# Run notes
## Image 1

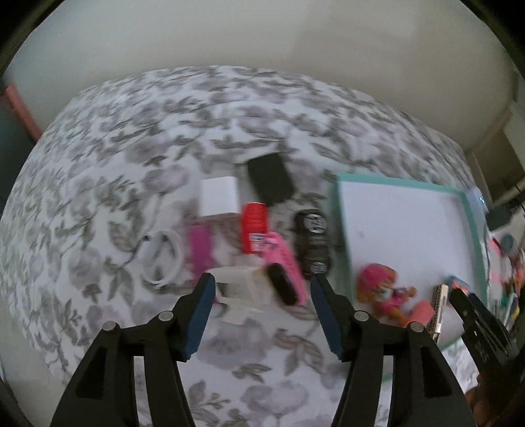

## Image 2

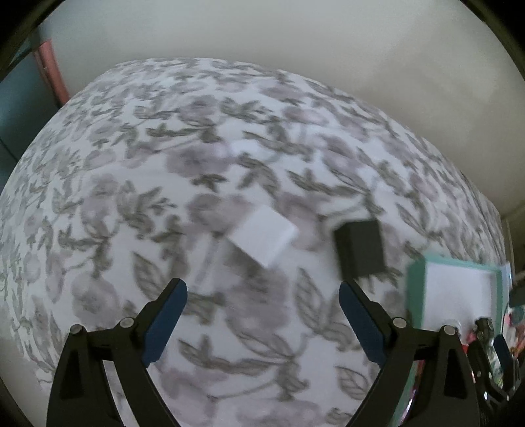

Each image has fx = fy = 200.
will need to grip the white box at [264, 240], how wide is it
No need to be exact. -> approx. 4 centimeters
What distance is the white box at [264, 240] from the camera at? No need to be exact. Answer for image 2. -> approx. 15 centimeters
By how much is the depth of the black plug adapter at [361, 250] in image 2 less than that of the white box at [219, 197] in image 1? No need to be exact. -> 4 centimeters
